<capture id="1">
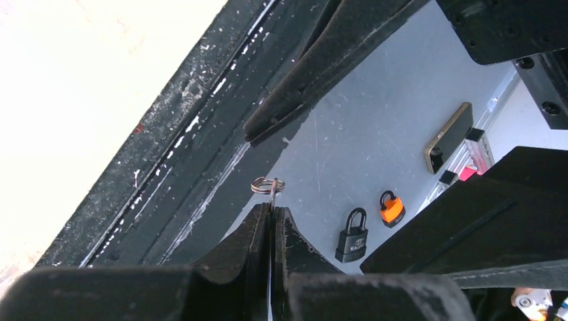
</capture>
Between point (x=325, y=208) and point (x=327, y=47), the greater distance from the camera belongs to point (x=325, y=208).
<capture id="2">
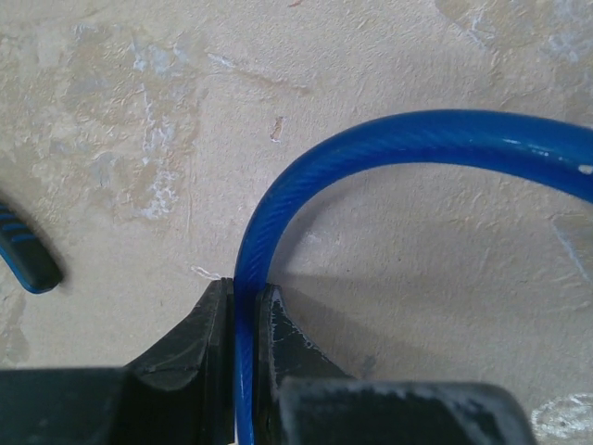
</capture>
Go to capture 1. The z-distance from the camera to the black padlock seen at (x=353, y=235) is 46.3 cm.
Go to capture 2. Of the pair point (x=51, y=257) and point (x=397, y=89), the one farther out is point (x=51, y=257).
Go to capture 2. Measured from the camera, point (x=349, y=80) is 14.0 cm away.
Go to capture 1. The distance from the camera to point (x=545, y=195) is 8.2 cm.
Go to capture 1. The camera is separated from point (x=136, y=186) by 27.1 cm.
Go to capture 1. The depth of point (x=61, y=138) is 22.5 cm.
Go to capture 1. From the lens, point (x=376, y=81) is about 40.3 cm away.
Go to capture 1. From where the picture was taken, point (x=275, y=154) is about 34.4 cm away.
